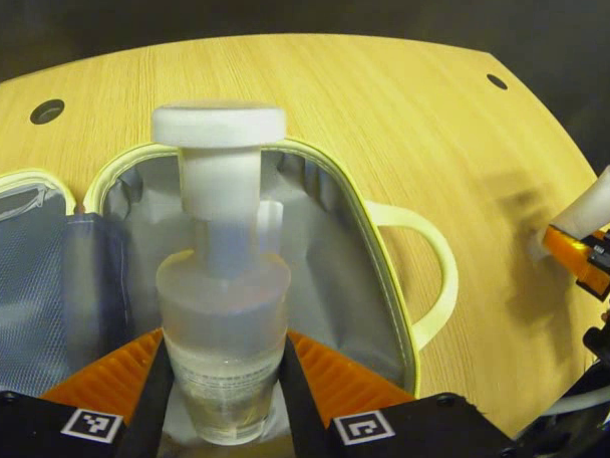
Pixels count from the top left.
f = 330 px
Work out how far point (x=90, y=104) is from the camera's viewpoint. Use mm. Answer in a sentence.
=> The estimated depth of point (x=90, y=104) from the camera is 365 mm.
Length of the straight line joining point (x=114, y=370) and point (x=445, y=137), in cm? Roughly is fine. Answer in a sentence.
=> Taking depth into account, point (x=114, y=370) and point (x=445, y=137) are 49 cm apart.
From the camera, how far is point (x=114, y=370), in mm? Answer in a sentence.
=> In camera coordinates, point (x=114, y=370) has a depth of 96 mm.
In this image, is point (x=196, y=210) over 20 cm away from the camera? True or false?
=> False
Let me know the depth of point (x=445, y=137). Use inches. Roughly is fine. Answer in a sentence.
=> The camera sees point (x=445, y=137) at a depth of 17 in.
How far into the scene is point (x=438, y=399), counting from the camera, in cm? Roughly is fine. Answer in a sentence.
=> The z-distance from the camera to point (x=438, y=399) is 8 cm.
